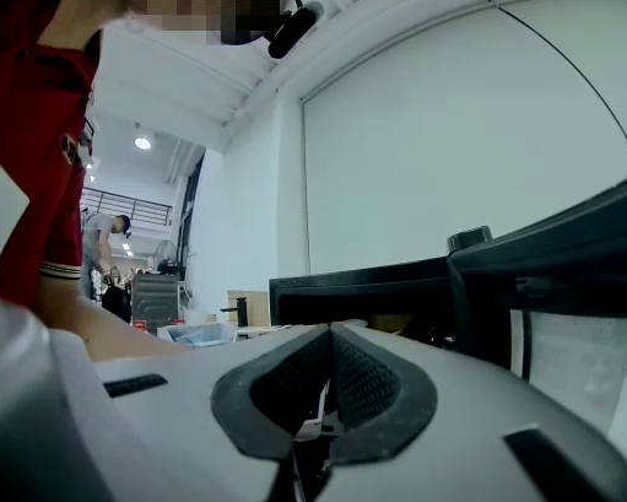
### Given 130 centimetres, is point (433, 107) nearer the camera than that? Write 1 for yes and 0 for no.
1

### Depth of point (444, 92) from the viewer? Tell me briefly.
In this image, the depth of point (444, 92) is roughly 61.5 centimetres.

### How far is point (492, 268) to point (255, 236)? Tell me briefly.
Point (255, 236) lies at a distance from point (492, 268) of about 128.1 centimetres.

### What's the camera depth reading for point (255, 236)? Tell me briefly.
Point (255, 236) lies at roughly 125.3 centimetres from the camera.

### farther from camera: point (492, 268) or point (405, 188)? Tell me briefly.
Of point (492, 268) and point (405, 188), the more distant from the viewpoint is point (405, 188).

### Between point (406, 81) and point (231, 238), which is nearer the lens? Tell me briefly.
Depth-wise, of point (231, 238) and point (406, 81), the nearer is point (406, 81).

### How far is point (433, 107) to point (406, 81)? Tell me briefly.
From point (433, 107) to point (406, 81) it is 30.0 centimetres.

